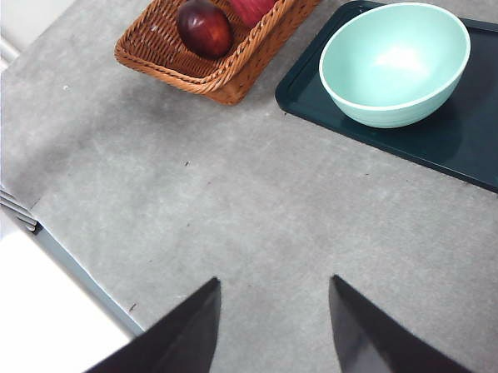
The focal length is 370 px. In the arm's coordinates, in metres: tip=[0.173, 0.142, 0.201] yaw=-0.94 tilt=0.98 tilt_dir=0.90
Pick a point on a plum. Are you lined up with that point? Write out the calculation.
Plum: at (204, 27)
Spot straight below the gripper: (366, 369)
Offset right in the image ≈ -0.126 m
Offset up in the image ≈ 0.350 m
Image right, in the arm's axes = (cos(yaw), sin(yaw)) = (cos(-0.94), sin(-0.94)) = (0.590, -0.808)
Image up, in the arm's axes = (-sin(yaw), cos(yaw)) = (0.808, 0.590)
Move = offset right * image right + offset up * image up = -0.126 * (0.590, -0.808) + 0.350 * (0.808, 0.590) = (0.208, 0.308) m
New position = tip + move = (0.173, 0.142) + (0.208, 0.308) = (0.381, 0.450) m
Distance to move = sqrt(0.208^2 + 0.308^2) = 0.372 m
Lined up (within 0.02 m)? 0.372 >= 0.02, so no
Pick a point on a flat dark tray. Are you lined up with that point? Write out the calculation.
Flat dark tray: at (490, 141)
Spot straight below the gripper: (366, 369)
Offset right in the image ≈ 0.122 m
Offset up in the image ≈ 0.166 m
Image right, in the arm's axes = (cos(yaw), sin(yaw)) = (cos(-0.94), sin(-0.94)) = (0.590, -0.808)
Image up, in the arm's axes = (-sin(yaw), cos(yaw)) = (0.808, 0.590)
Move = offset right * image right + offset up * image up = 0.122 * (0.590, -0.808) + 0.166 * (0.808, 0.590) = (0.206, -0.001) m
New position = tip + move = (0.173, 0.142) + (0.206, -0.001) = (0.379, 0.141) m
Distance to move = sqrt(0.206^2 + (-0.001)^2) = 0.206 m
Lined up (within 0.02 m)? 0.206 >= 0.02, so no
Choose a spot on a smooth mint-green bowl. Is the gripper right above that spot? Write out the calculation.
Smooth mint-green bowl: at (391, 62)
Spot straight below the gripper: (366, 369)
Offset right in the image ≈ 0.061 m
Offset up in the image ≈ 0.270 m
Image right, in the arm's axes = (cos(yaw), sin(yaw)) = (cos(-0.94), sin(-0.94)) = (0.590, -0.808)
Image up, in the arm's axes = (-sin(yaw), cos(yaw)) = (0.808, 0.590)
Move = offset right * image right + offset up * image up = 0.061 * (0.590, -0.808) + 0.270 * (0.808, 0.590) = (0.254, 0.110) m
New position = tip + move = (0.173, 0.142) + (0.254, 0.110) = (0.427, 0.252) m
Distance to move = sqrt(0.254^2 + 0.110^2) = 0.277 m
Lined up (within 0.02 m)? 0.277 >= 0.02, so no
